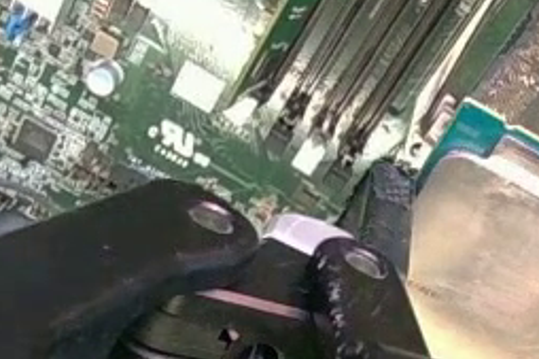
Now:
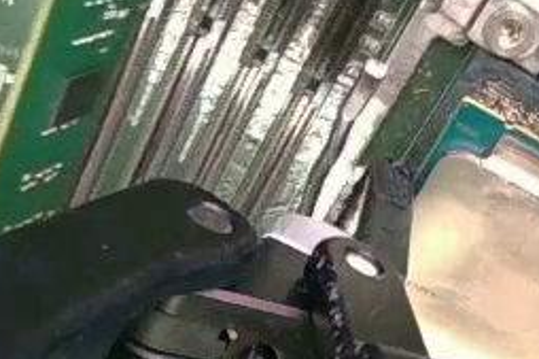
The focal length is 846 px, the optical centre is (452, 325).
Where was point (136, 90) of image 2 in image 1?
out of view
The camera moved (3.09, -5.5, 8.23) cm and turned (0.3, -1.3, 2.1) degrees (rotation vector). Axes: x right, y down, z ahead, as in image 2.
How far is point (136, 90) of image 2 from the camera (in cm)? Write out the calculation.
Same point in image 1: out of view, so can't triangulate
Estimated depth ~ 15.1 cm
